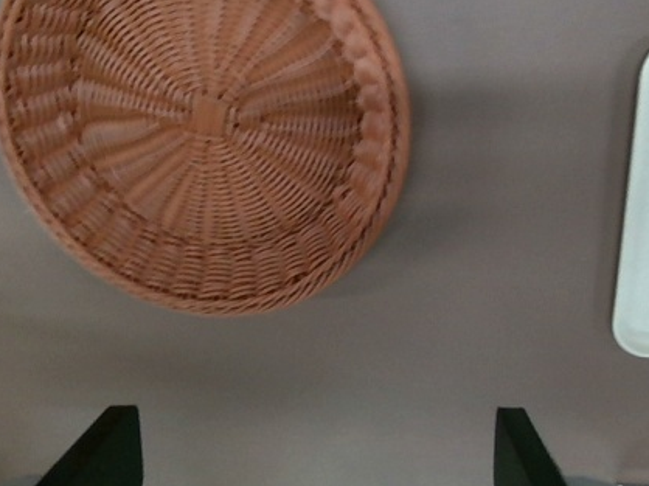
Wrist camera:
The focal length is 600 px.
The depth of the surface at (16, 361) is 0.590 m.
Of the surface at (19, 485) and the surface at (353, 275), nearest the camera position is the surface at (353, 275).
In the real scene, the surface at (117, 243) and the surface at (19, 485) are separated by 0.341 m, point to point.
